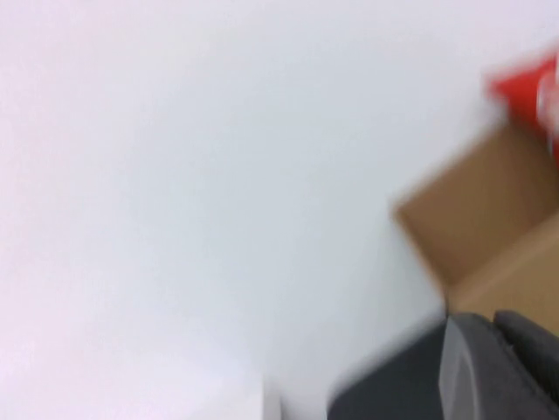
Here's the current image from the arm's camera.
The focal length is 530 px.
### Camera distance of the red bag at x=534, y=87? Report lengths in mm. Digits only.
517

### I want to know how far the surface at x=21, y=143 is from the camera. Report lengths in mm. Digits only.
586

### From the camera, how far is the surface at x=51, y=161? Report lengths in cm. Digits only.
59.1

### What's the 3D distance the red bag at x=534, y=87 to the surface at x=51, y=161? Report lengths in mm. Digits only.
510

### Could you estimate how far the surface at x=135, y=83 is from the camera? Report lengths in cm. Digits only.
56.5

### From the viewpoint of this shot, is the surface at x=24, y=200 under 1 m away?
Yep.

